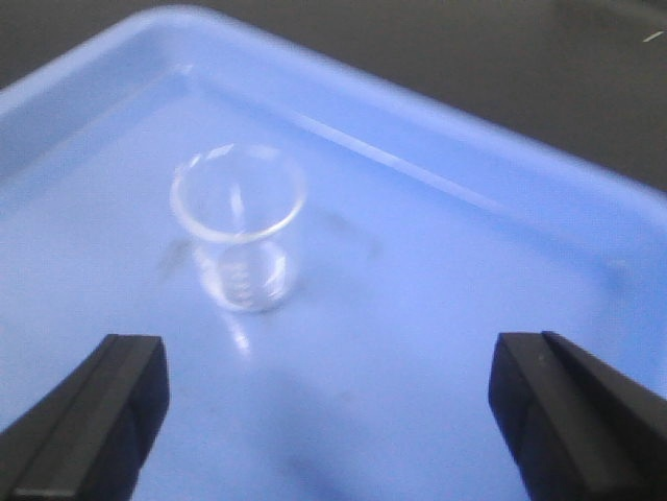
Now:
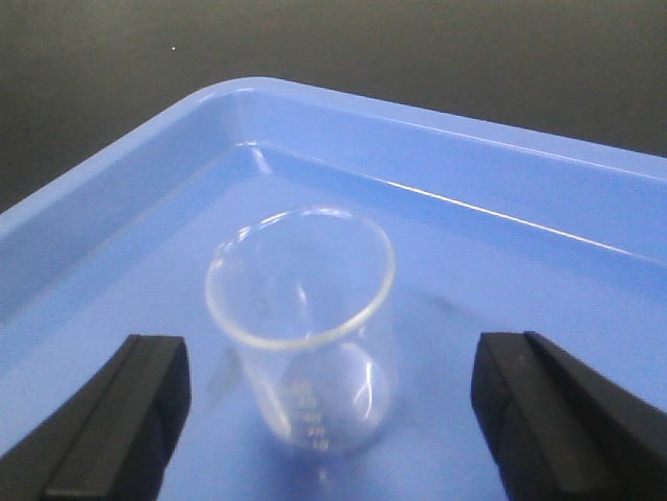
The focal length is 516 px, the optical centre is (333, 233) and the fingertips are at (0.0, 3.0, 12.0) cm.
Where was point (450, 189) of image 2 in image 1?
[351, 129]
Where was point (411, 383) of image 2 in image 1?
[310, 271]
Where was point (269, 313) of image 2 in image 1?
[214, 214]
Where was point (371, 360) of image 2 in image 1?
[285, 253]
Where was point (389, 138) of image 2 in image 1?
[304, 82]
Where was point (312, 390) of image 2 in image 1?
[243, 268]
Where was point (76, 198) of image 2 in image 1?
[32, 105]
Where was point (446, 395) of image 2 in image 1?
[333, 280]
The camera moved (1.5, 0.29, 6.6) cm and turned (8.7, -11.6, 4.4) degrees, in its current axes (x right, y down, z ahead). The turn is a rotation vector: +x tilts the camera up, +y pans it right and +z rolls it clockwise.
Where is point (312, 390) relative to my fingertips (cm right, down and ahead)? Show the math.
In image 1: (243, 268)
Lens distortion: small
Without the rotation = (243, 268) rotated by (-8.7, 11.6, -4.4) degrees = (354, 350)
Parallax in x = 354 - 312 = 42 px
Pixels from centre = 354 - 333 = 21 px
Depth = (focal length × move right - pixels from centre × move ahead) / parallax = (516 × 1.5 - 21 × 6.6) / 42 = (774 - 138.6) / 42 = 635.4 / 42 = 15.1 cm
Right of the camera = (x - centre x) × depth / focal length = (312 - 333) × 15.1 / 516 = -0.6 cm
Down from the camera = (y - centre y) × depth / focal length = (390 - 233) × 15.1 / 516 = 4.6 cm
Offset = (right, down, depth) - fingertips = (-0.6, 4.6, 15.1) - (0.0, 3.0, 12.0) = (-0.6, 1.6, 3.1) cm
Would closing now pinch that exact spot? no
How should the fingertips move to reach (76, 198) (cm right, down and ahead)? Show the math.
In image 1: (32, 105)
Lens distortion: small
Without the rotation = (32, 105) rotated by (-8.7, 11.6, -4.4) degrees = (159, 210)
Parallax in x = 159 - 76 = 83 px
Pixels from centre = 159 - 333 = -174 px
Depth = (focal length × move right - pixels from centre × move ahead) / parallax = (516 × 1.5 - (-174) × 6.6) / 83 = (774 - (-1148.4)) / 83 = 1922.4 / 83 = 23.2 cm
Right of the camera = (x - centre x) × depth / focal length = (76 - 333) × 23.2 / 516 = -11.6 cm
Down from the camera = (y - centre y) × depth / focal length = (198 - 233) × 23.2 / 516 = -1.6 cm
Offset = (right, down, depth) - fingertips = (-11.6, -1.6, 23.2) - (0.0, 3.0, 12.0) = (-11.6, -4.6, 11.2) cm
Would closing now pinch that exact spot? no
